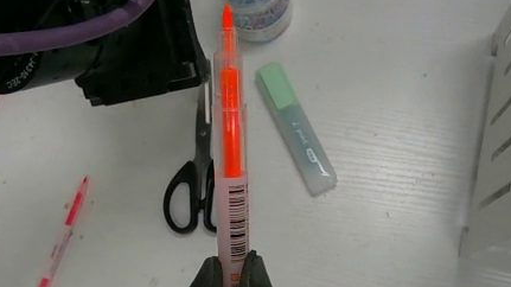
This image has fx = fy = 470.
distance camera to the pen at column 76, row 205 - 0.41 m.
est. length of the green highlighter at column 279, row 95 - 0.11 m.
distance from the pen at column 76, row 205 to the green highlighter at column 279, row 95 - 0.20 m.
